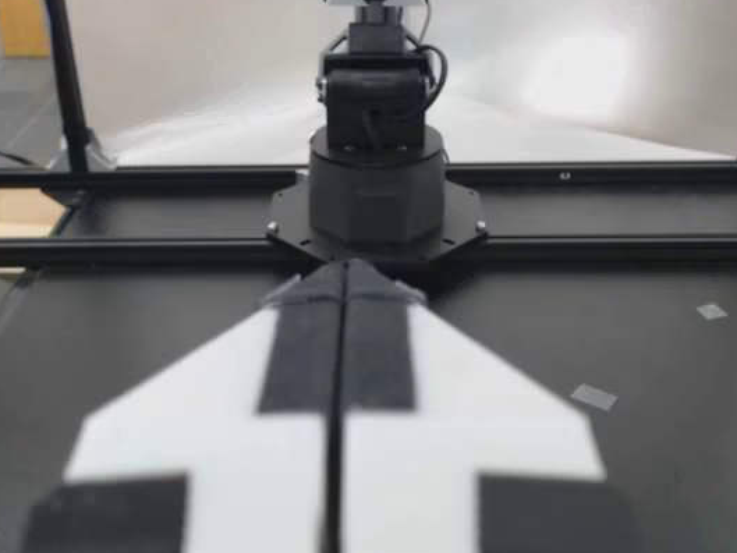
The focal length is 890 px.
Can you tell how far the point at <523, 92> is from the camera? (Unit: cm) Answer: About 108.7cm
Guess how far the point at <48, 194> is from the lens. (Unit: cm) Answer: About 100.0cm
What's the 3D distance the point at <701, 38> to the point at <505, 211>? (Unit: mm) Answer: About 323mm
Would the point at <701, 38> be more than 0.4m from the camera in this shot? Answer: Yes
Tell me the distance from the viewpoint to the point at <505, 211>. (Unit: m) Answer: About 0.943m
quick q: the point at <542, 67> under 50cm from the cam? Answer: No
